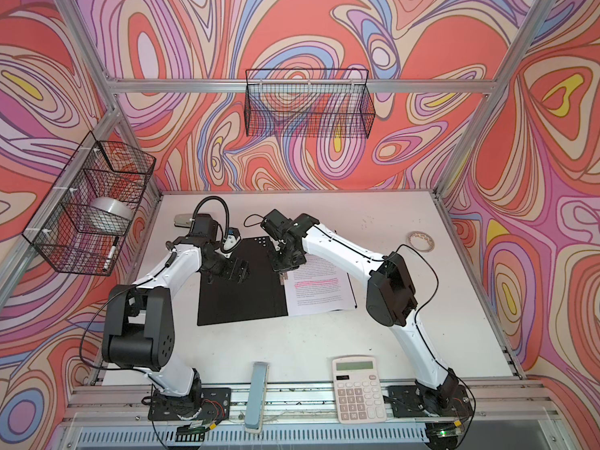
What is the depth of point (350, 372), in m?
0.775
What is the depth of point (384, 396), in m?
0.742
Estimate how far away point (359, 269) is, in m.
0.584
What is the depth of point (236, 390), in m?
0.776
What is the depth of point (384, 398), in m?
0.740
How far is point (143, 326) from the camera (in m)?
0.478
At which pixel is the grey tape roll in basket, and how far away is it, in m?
(124, 211), 0.750 m
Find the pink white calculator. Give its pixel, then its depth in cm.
(360, 398), 73.7 cm
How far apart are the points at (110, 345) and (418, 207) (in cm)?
112.7
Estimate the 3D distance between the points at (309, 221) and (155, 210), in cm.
80.6
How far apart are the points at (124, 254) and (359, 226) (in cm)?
85.3
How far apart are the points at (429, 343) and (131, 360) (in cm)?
57.3
